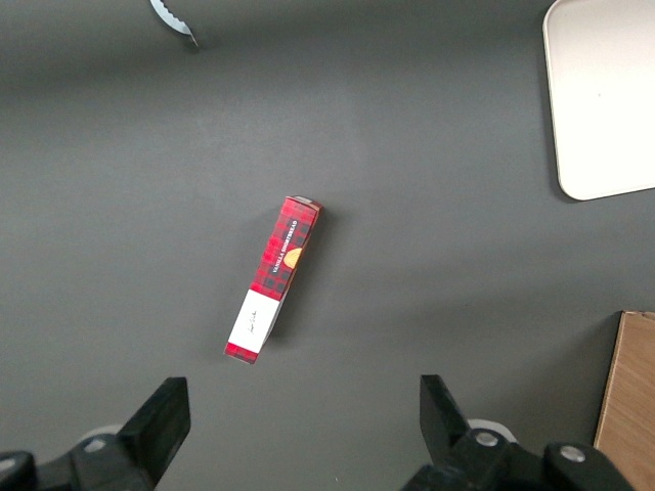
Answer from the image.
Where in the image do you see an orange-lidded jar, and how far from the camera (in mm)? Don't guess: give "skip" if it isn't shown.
skip

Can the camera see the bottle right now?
No.

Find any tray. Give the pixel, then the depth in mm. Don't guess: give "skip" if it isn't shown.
(x=603, y=102), 525 mm

